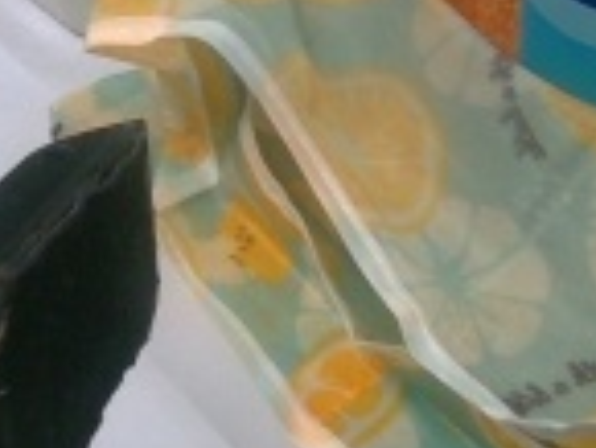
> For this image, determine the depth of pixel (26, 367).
73 mm.
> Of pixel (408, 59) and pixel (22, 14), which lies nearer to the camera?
Pixel (408, 59).
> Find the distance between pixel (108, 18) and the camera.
218 mm.
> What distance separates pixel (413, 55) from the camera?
211 mm.
